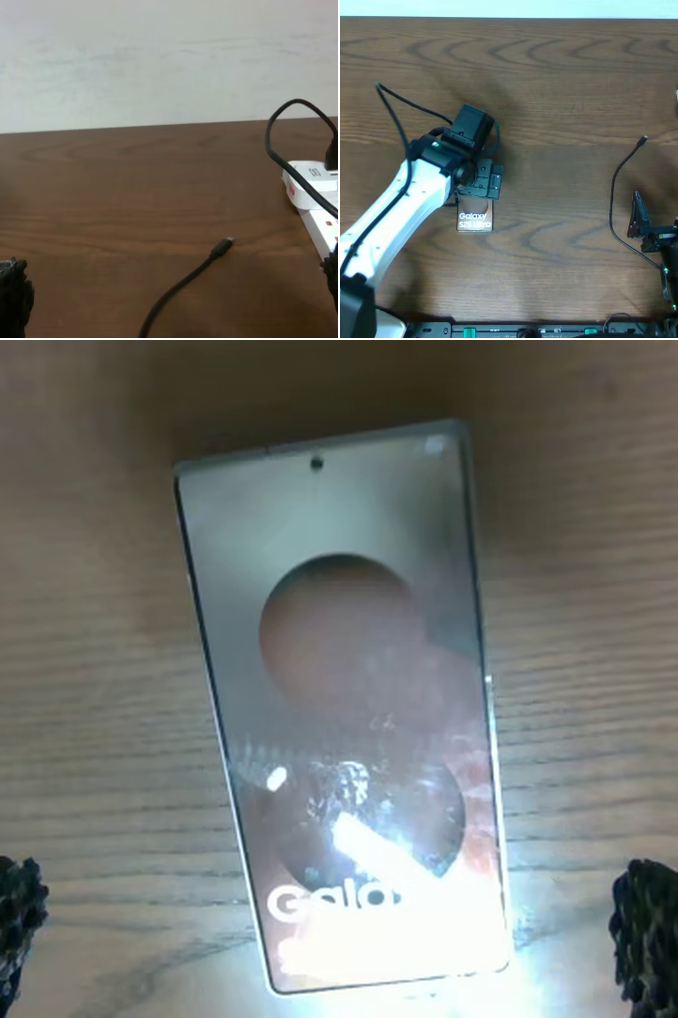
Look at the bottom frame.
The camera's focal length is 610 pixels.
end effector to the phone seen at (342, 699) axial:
71 millimeters
